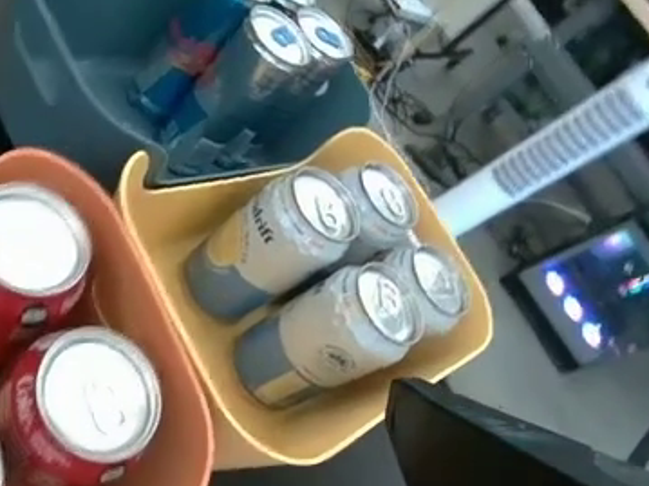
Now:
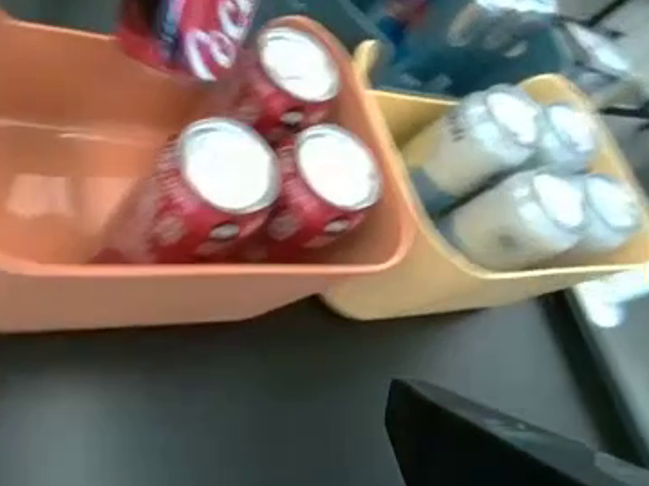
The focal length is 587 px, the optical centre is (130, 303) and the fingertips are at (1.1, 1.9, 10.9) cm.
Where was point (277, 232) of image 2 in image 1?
out of view
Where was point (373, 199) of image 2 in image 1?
[151, 428]
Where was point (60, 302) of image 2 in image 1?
out of view
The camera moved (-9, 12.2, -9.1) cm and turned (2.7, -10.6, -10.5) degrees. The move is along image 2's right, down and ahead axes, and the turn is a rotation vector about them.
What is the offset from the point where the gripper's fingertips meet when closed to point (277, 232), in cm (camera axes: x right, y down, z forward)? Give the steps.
In image 1: out of view, so can't triangulate
Estimated depth ≈ 32.9 cm
Right of the camera = (x - centre x) * depth / focal length = (277 - 130) * 32.9 / 587 = 8.2 cm
Down from the camera = (y - centre y) * depth / focal length = (232 - 303) * 32.9 / 587 = -4.0 cm
From the fingertips = (right, down, depth) - fingertips = (8.2, -4.0, 32.9) - (1.1, 1.9, 10.9) = (7.1, -5.9, 22.0) cm
Would closing now pinch that exact spot? no
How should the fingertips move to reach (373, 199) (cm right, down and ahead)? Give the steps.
In image 1: (151, 428)
Lens distortion: small
Corrected for the turn = (151, 428) rotated by (-2.7, 10.6, 10.5) degrees = (235, 472)
Disparity in y = 472 - 199 = 273 px
Pixels from centre = 472 - 303 = 169 px
Depth = (focal length * move down - pixels from centre * move ahead) / disparity = (587 * 12.2 - 169 * (-9.1)) / 273 = (7161.4 - (-1537.9)) / 273 = 8699.3 / 273 = 31.9 cm
Right of the camera = (x - centre x) * depth / focal length = (373 - 130) * 31.9 / 587 = 13.2 cm
Down from the camera = (y - centre y) * depth / focal length = (199 - 303) * 31.9 / 587 = -5.7 cm
From the fingertips = (right, down, depth) - fingertips = (13.2, -5.7, 31.9) - (1.1, 1.9, 10.9) = (12.1, -7.6, 21.0) cm
Would closing now pinch that exact spot? no
